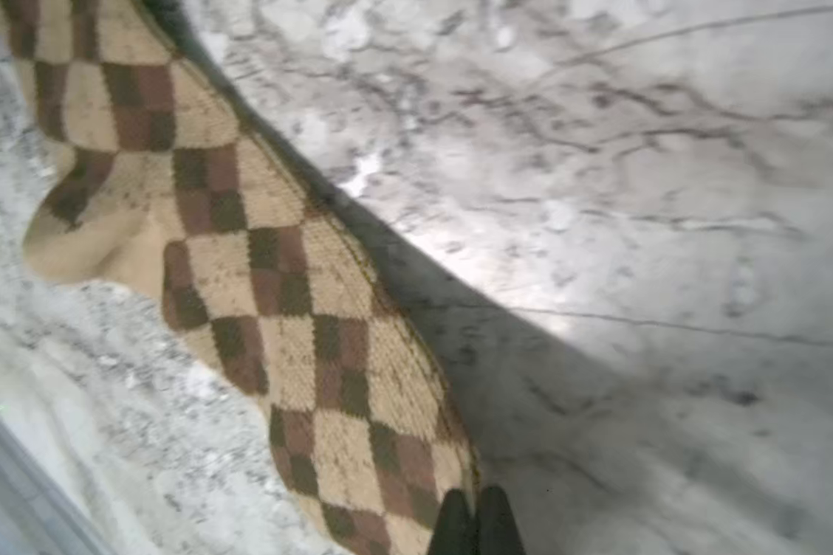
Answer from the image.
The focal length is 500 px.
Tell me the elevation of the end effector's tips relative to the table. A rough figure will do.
3 centimeters.
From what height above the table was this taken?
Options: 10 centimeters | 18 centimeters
10 centimeters
